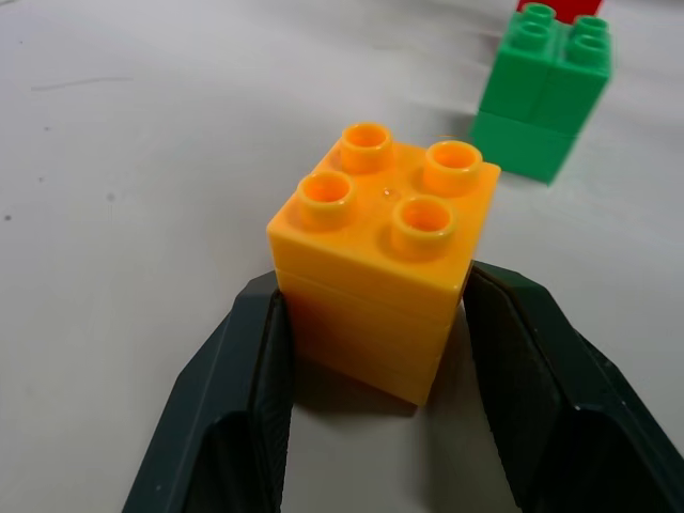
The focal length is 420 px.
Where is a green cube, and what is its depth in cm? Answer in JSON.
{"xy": [528, 150], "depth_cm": 13.3}
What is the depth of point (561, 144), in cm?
12.8
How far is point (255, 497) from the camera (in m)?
0.064
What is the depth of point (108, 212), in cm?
13.0
